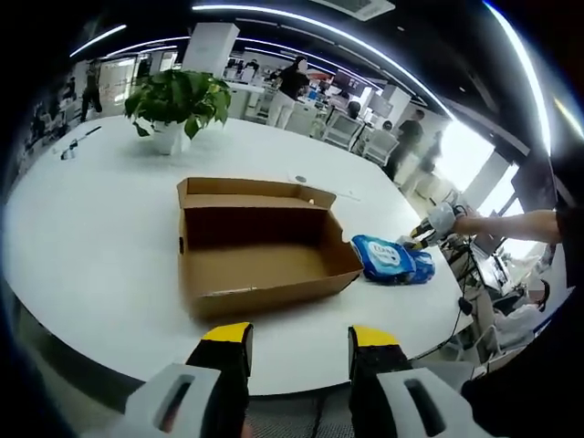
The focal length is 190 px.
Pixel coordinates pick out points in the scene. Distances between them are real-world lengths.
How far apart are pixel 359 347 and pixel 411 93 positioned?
6.31 meters

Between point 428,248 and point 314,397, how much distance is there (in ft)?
2.40

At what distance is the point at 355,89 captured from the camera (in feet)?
8.00

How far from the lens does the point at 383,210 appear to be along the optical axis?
0.74 m

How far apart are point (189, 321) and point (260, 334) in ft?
0.38

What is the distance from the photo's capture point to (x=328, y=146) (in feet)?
3.54

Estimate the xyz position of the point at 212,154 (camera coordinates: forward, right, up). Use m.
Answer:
(0.564, -0.304, 0.285)

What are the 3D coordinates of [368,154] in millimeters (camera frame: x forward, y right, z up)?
(2816, 1104, 1366)

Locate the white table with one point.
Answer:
(82, 228)

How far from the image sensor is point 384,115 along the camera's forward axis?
2825 millimetres

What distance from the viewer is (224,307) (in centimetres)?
24.3

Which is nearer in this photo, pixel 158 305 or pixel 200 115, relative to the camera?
pixel 158 305

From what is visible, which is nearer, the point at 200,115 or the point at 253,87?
the point at 200,115

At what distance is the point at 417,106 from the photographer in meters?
3.82

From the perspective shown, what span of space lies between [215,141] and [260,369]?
75.4cm

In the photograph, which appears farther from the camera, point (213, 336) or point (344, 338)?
point (344, 338)

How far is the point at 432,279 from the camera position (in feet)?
1.81

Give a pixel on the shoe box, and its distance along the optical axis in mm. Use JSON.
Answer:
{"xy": [265, 242], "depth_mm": 398}

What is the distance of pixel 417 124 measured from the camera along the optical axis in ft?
7.51
